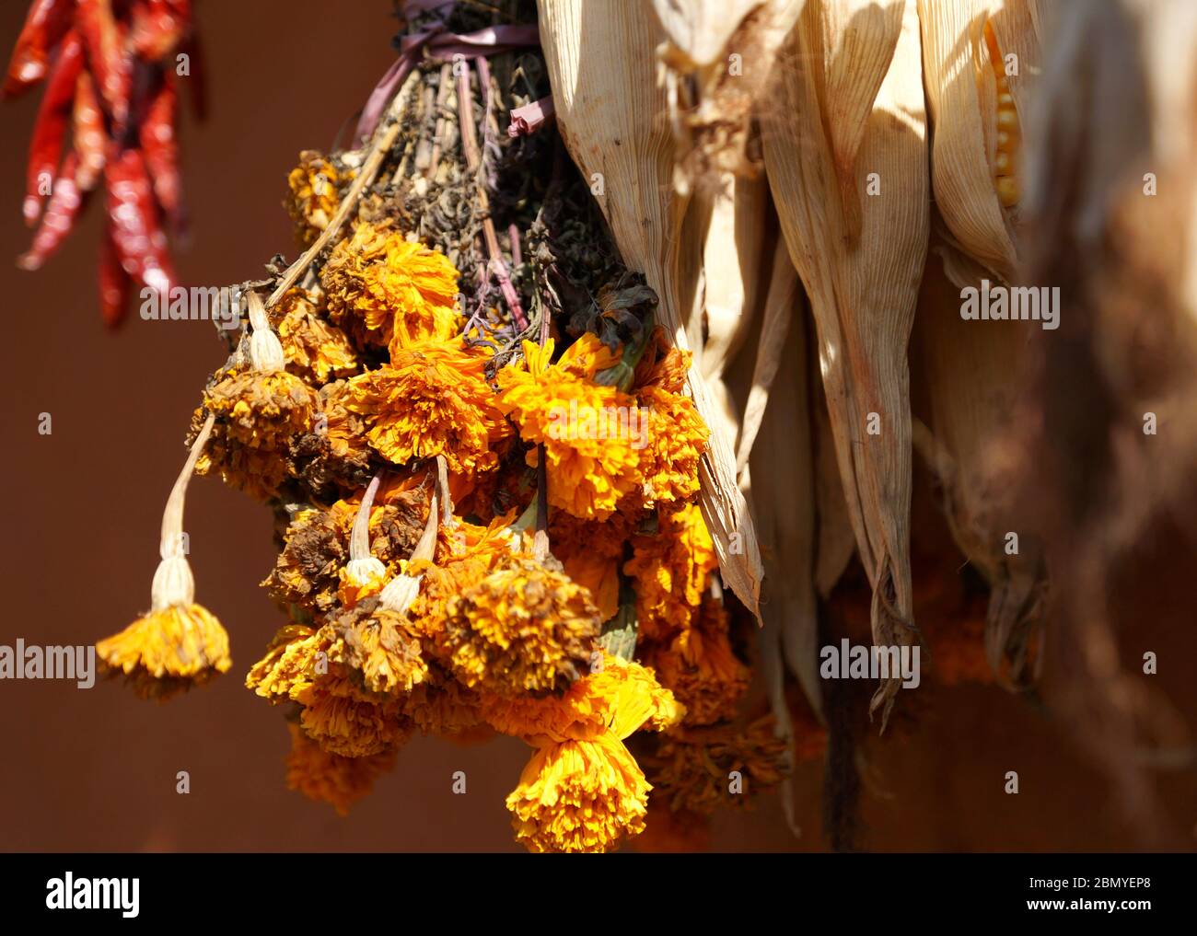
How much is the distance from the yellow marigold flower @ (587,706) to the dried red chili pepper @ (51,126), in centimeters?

Close to 28.0 centimeters.

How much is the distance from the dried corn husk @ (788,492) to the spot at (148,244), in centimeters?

Close to 24.2 centimeters.

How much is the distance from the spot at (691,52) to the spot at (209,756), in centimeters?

Close to 39.7 centimeters.

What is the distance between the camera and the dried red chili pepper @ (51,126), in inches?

Maybe 24.7 inches.

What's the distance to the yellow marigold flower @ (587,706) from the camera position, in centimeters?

It's roughly 55.2 centimeters from the lens.

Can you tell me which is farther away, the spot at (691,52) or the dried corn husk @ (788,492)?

The dried corn husk @ (788,492).

